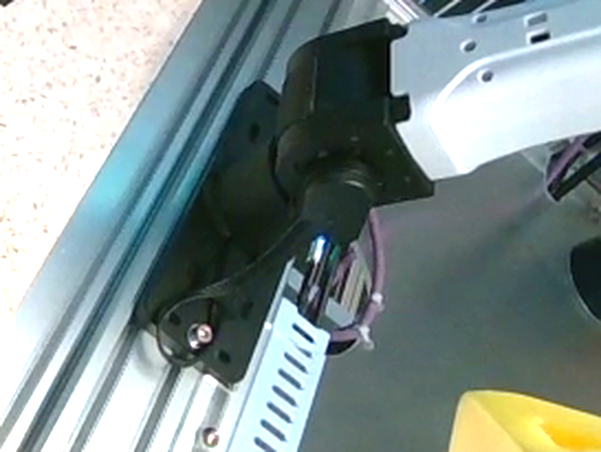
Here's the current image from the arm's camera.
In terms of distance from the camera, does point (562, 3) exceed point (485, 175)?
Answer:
no
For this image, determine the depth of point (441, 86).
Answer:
38.3 cm
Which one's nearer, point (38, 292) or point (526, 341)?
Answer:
point (38, 292)
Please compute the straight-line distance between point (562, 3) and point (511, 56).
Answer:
3.3 cm
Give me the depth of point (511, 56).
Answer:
37.7 cm
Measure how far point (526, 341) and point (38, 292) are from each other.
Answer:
38.4 cm
